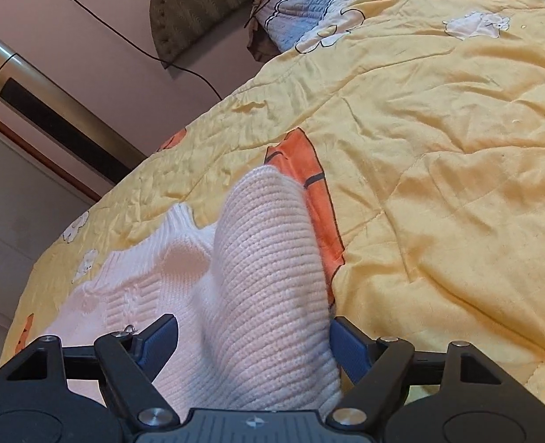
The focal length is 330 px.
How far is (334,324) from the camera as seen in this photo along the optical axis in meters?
0.120

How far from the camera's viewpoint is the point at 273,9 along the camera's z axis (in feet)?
2.306

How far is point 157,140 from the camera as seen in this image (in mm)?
1230

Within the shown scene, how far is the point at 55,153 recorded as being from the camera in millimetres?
1205

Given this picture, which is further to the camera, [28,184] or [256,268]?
[28,184]

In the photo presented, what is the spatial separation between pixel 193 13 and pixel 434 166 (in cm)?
104.2

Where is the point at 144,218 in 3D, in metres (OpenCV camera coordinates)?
(-0.149, -0.005, 0.365)

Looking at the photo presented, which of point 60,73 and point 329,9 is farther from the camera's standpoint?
point 60,73

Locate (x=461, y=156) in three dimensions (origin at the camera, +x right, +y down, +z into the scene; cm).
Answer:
(10.5, -3.7, 15.9)

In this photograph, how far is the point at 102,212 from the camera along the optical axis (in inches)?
19.56

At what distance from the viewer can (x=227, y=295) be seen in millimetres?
127

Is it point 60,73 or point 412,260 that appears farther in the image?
point 60,73

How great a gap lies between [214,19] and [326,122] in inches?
36.38

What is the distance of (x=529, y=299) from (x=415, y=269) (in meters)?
0.057

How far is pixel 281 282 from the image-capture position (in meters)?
0.125

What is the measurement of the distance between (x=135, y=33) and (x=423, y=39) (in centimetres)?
103.1

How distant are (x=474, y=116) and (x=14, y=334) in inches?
30.89

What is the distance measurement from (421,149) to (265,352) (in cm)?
14.6

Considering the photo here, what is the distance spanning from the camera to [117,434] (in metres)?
0.045

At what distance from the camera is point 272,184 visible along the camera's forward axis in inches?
5.89

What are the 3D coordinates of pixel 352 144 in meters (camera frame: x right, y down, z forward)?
(0.055, -0.053, 0.220)

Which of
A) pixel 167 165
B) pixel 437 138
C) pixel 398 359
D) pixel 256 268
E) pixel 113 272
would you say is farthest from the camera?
pixel 167 165

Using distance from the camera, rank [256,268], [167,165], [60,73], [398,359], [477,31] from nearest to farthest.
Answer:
[398,359]
[256,268]
[477,31]
[167,165]
[60,73]
